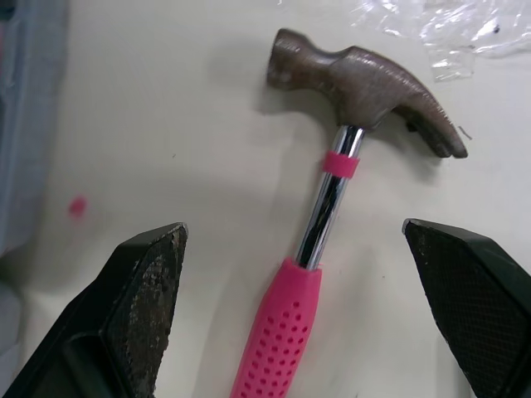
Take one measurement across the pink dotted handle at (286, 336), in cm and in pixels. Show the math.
Physical size: about 2.1 cm
Endpoints: (253, 325), (306, 343)
Size in the image = sqrt((306 - 253)^2 + (343 - 325)^2) = 56 px
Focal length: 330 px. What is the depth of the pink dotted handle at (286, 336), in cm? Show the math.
Distance = focal length * physical size / size in the image = 330 * 2.1 / 56 = 12.4 cm
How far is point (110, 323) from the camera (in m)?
0.056
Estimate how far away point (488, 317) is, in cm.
6.5
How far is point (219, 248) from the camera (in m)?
0.123
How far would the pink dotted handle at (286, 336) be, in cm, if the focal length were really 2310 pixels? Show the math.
Distance = focal length * physical size / size in the image = 2310 * 2.1 / 56 = 86.6 cm
